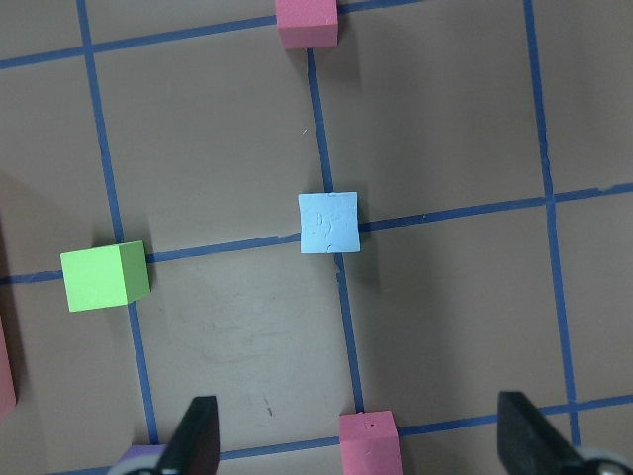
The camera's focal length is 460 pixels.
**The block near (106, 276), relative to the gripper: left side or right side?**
Should be left.

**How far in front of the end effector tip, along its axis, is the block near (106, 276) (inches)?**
11.7 in from the fingertips.

